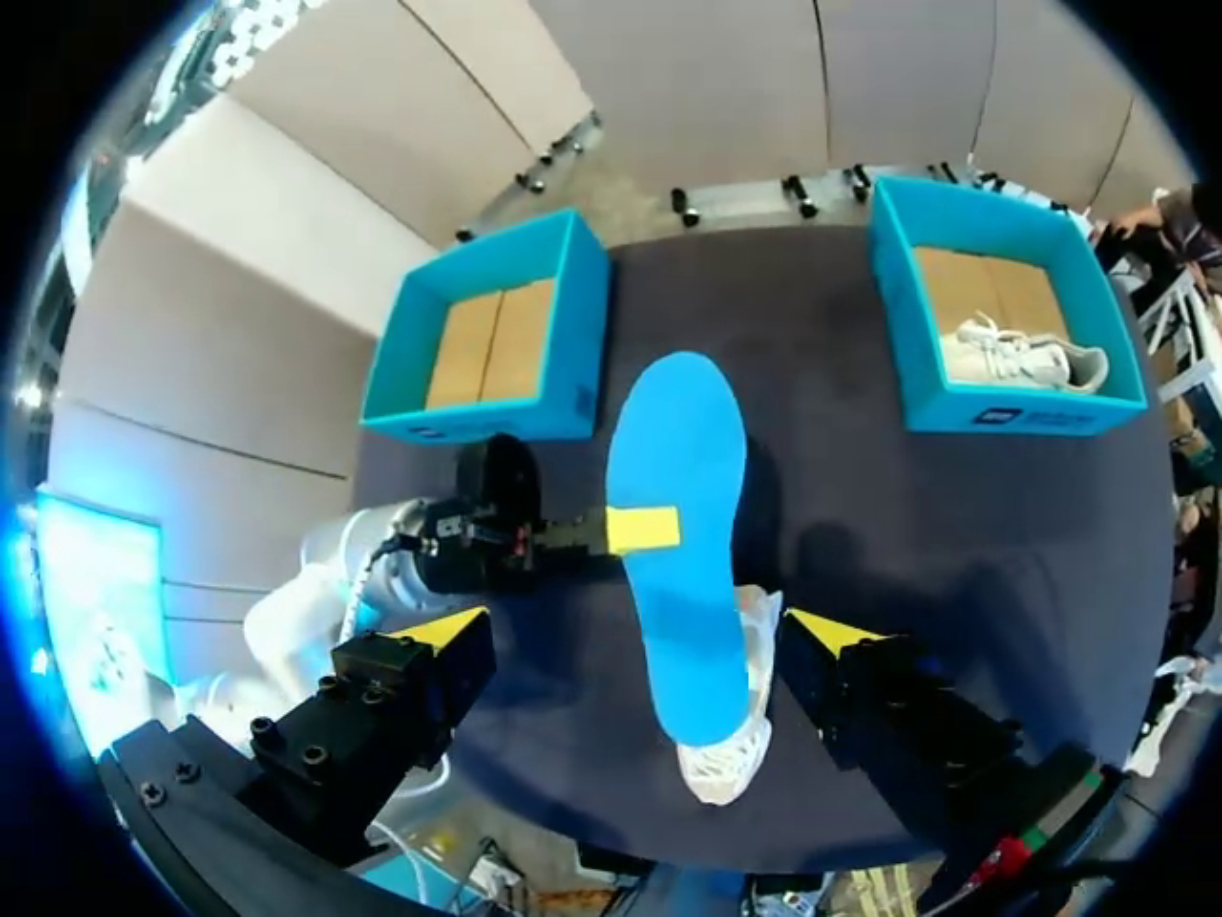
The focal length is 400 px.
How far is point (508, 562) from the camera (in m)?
0.23
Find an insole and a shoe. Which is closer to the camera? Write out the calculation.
Insole: at (688, 553), depth ≈ 22.4 cm
Shoe: at (737, 757), depth ≈ 31.8 cm
Depths: 22.4 < 31.8
Closer to the camera: insole
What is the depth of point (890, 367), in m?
0.43
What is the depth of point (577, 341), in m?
0.49
